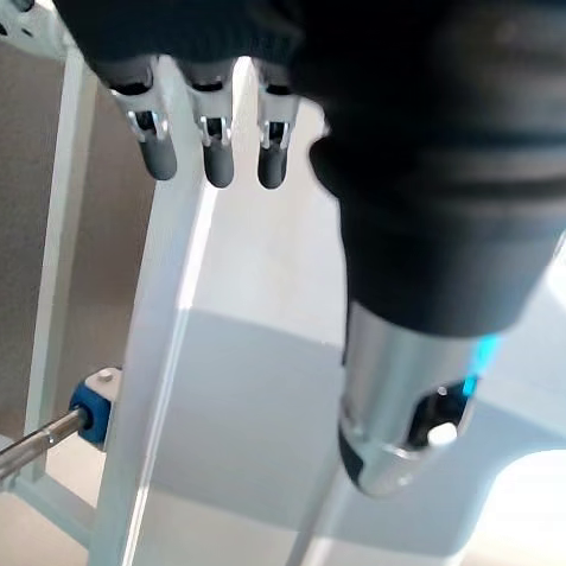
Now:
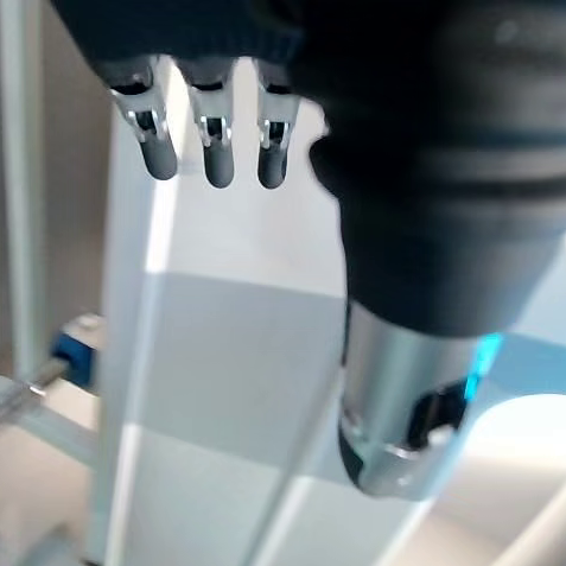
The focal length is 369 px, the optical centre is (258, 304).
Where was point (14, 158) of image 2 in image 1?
[54, 223]
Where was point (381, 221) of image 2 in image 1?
on the gripper
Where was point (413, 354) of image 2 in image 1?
on the gripper
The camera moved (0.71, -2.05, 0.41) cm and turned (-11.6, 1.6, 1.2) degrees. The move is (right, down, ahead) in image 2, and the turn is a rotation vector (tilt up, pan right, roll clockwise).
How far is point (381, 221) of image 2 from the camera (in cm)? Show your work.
Match in image 1: it moves with the camera, so can't triangulate
Depth by eye ≈ 6.1 cm
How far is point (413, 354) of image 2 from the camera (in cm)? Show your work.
Match in image 1: it moves with the camera, so can't triangulate
Depth by eye ≈ 7.2 cm
